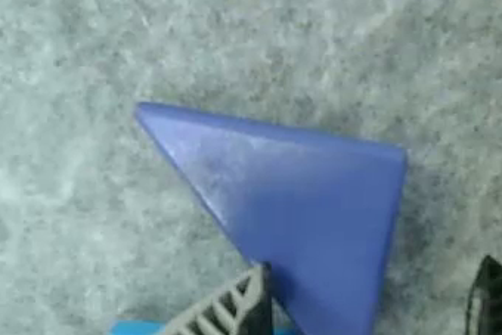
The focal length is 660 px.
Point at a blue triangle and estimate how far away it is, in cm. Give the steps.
Position in the image: (304, 199)
Opposite edges: (243, 251), (383, 143)
Apparent size = sqrt((383 - 243)**2 + (251 - 143)**2) = 177 px
Actual size ~ 2.8 cm
Depth = focal length * actual size / apparent size = 660 * 2.8 / 177 = 10.4 cm
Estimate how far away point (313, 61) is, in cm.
11.0
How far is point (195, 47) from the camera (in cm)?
10.9
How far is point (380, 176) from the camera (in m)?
0.104
